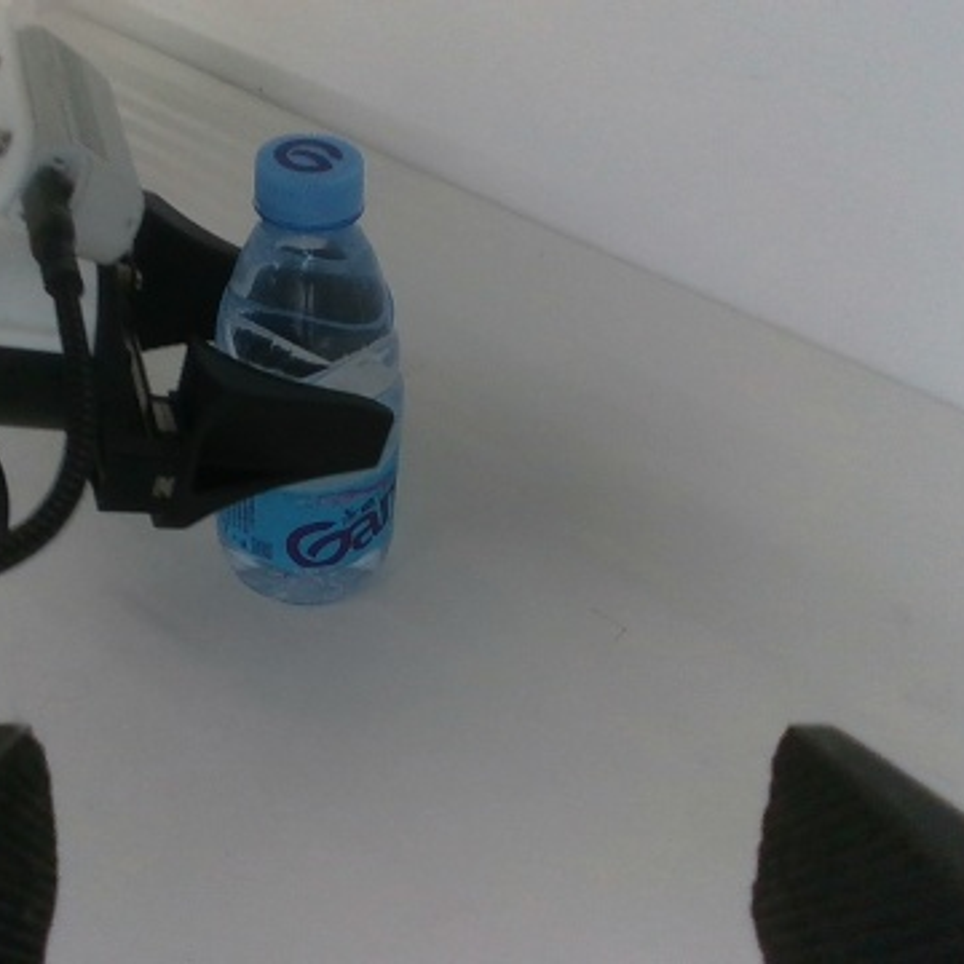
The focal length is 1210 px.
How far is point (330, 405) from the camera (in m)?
0.355
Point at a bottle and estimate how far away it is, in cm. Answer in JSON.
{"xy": [306, 306], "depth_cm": 35.6}
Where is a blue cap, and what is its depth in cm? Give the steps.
Location: (306, 162)
Opposite edges: (255, 182), (362, 182)
Apparent size = 362 − 255 = 107 px
True size ≈ 3.0 cm
Depth = focal length × true size / apparent size = 1210 × 3.0 / 107 = 33.9 cm
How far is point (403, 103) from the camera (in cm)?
66.6
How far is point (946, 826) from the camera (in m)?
0.094
